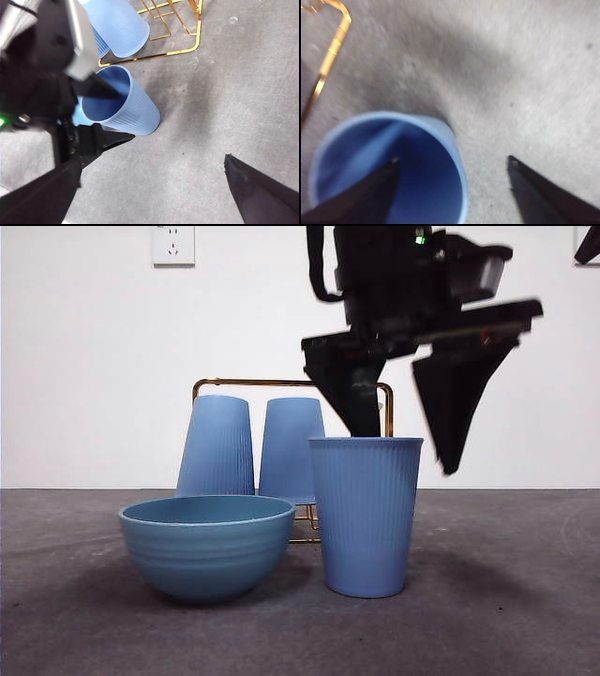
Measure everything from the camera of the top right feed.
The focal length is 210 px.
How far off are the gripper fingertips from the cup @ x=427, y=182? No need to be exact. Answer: Looks like 6cm.
